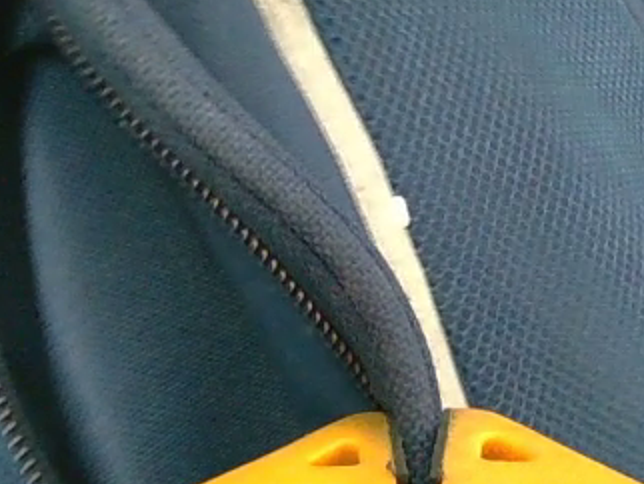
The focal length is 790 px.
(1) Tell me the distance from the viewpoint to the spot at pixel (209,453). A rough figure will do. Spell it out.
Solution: one hundred fourteen millimetres
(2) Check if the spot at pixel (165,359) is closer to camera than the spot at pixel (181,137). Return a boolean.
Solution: false
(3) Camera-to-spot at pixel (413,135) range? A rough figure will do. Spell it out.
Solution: one hundred twenty-one millimetres
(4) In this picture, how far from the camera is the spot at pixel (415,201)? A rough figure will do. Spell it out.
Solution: one hundred nineteen millimetres
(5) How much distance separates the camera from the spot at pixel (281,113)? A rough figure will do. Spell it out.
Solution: one hundred nine millimetres
